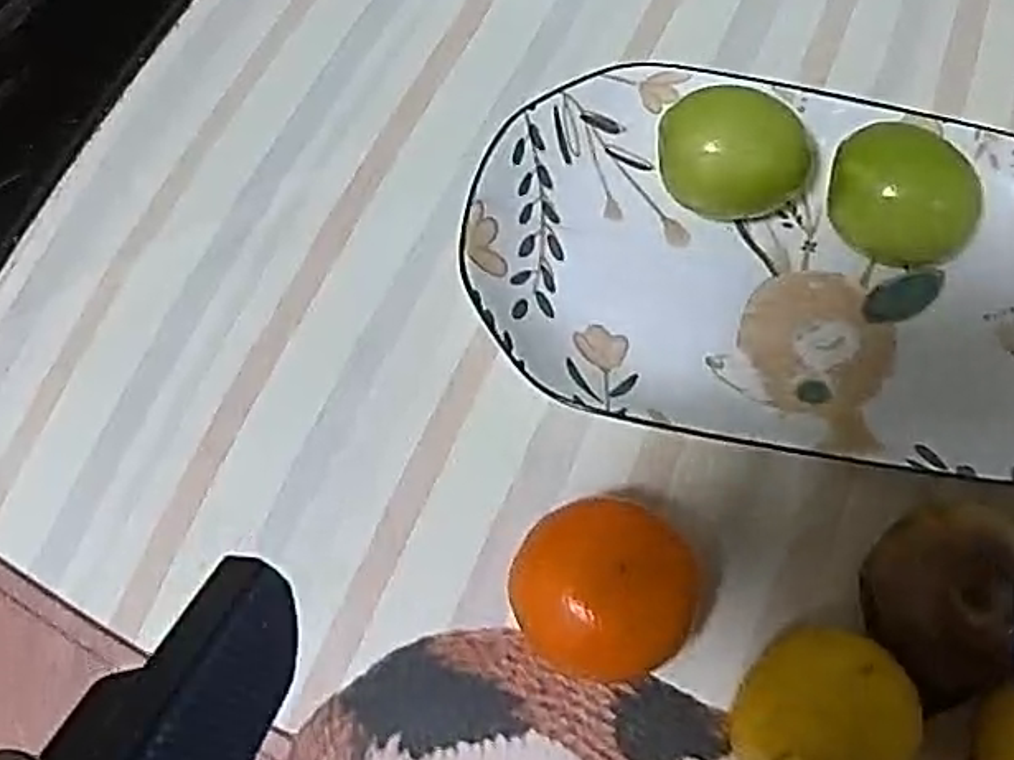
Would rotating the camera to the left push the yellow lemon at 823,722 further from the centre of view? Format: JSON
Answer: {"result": "yes"}
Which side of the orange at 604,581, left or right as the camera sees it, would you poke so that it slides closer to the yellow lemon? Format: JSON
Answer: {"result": "left"}
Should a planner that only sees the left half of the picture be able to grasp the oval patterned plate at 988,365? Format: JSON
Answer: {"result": "no"}
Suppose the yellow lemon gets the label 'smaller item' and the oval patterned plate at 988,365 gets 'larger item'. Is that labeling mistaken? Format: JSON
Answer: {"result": "no"}
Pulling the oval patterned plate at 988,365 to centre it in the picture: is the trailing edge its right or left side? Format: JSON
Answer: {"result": "right"}
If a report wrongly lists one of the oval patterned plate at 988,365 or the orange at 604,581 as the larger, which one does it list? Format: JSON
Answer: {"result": "the orange"}
